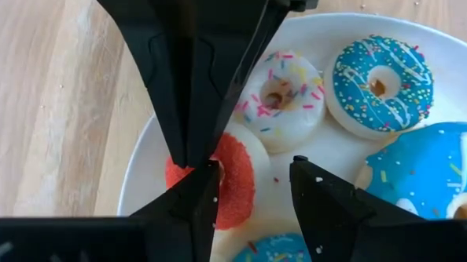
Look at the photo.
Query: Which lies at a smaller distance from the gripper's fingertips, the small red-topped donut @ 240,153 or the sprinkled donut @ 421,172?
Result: small red-topped donut
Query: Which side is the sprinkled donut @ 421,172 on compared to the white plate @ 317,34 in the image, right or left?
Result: right
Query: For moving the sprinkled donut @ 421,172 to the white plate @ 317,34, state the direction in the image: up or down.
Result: up
